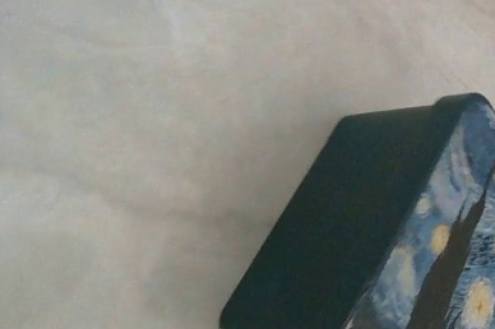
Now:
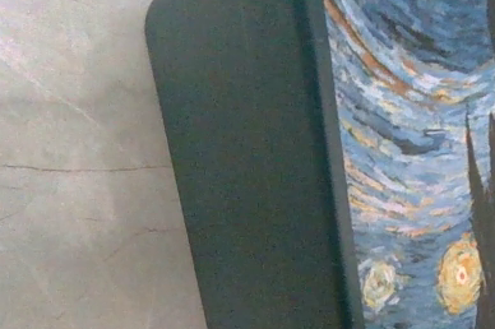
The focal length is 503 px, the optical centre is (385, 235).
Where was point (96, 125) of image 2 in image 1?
[212, 226]
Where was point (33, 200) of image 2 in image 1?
[173, 261]
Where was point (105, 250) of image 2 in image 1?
[198, 294]
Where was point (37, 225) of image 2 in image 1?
[171, 274]
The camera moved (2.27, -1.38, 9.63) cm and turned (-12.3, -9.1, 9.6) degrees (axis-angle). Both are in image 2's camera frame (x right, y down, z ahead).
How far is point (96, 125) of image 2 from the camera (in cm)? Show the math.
In image 1: (212, 226)
Lens distortion: small
Corrected for the turn = (212, 226) rotated by (12.3, 9.1, -9.6) degrees = (287, 141)
Shift in x = 287 - 96 = 191 px
Pixels from centre = 287 - 385 = -98 px
Depth = (focal length × move right - pixels from centre × move ahead) / shift = (503 × 2.27 - (-98) × 9.63) / 191 = (1141.81 - (-943.74)) / 191 = 2085.55 / 191 = 10.9 cm
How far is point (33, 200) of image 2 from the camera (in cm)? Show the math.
In image 1: (173, 261)
Lens distortion: small
Corrected for the turn = (173, 261) rotated by (12.3, 9.1, -9.6) degrees = (259, 181)
Shift in x = 259 - 33 = 226 px
Pixels from centre = 259 - 385 = -126 px
Depth = (focal length × move right - pixels from centre × move ahead) / shift = (503 × 2.27 - (-126) × 9.63) / 226 = (1141.81 - (-1213.38)) / 226 = 2355.19 / 226 = 10.4 cm
